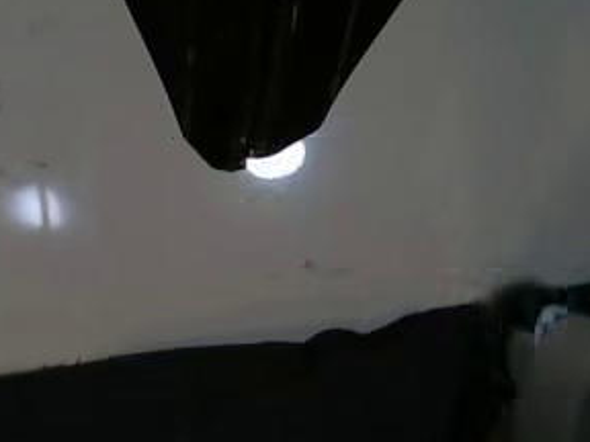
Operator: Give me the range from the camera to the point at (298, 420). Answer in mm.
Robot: 652 mm.
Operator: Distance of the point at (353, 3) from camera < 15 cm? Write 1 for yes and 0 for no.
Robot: 1
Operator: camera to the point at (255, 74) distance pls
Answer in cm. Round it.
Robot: 9 cm.
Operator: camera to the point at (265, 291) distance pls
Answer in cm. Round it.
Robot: 71 cm.
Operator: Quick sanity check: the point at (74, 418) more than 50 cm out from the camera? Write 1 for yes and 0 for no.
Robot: 1
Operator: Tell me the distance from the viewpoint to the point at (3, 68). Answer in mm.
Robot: 790 mm.
